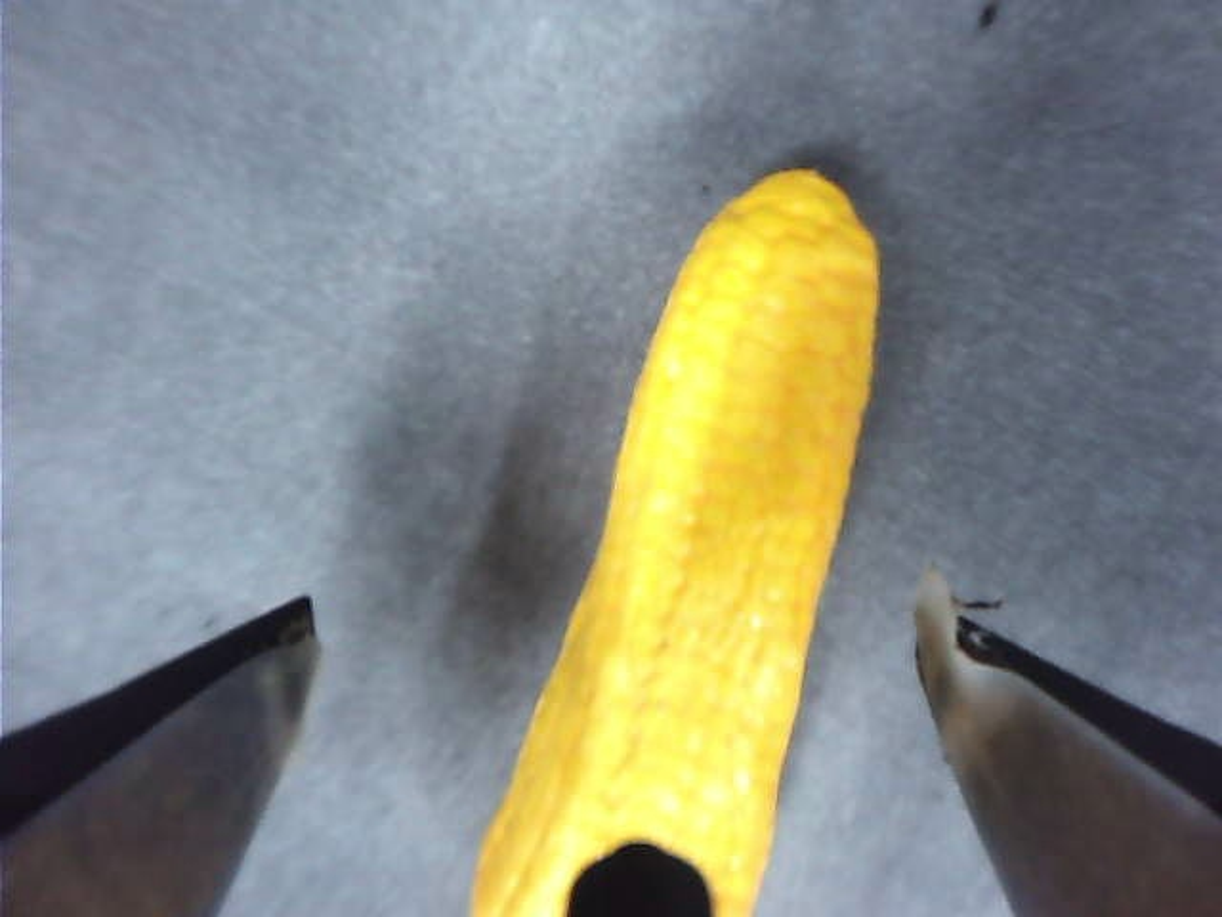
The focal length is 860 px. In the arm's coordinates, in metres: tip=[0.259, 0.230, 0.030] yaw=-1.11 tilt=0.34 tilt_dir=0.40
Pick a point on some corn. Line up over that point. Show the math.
Corn: at (745, 476)
Going straight down, the gripper lands at: (625, 621)
Error right in the image ≈ 0.016 m
Error up in the image ≈ 0.025 m
Image right, in the arm's axes = (cos(yaw), sin(yaw)) = (cos(-1.11), sin(-1.11)) = (0.445, -0.896)
Image up, in the arm's axes = (-sin(yaw), cos(yaw)) = (0.896, 0.445)
Move = error right * image right + error up * image up = 0.016 * (0.445, -0.896) + 0.025 * (0.896, 0.445) = (0.030, -0.003) m
Goal = tip + move = (0.259, 0.230) + (0.030, -0.003) = (0.289, 0.227) m
Distance to move = sqrt(0.030^2 + (-0.003)^2) = 0.030 m
Already lined up (within 0.02 m)? 0.030 >= 0.02, so no
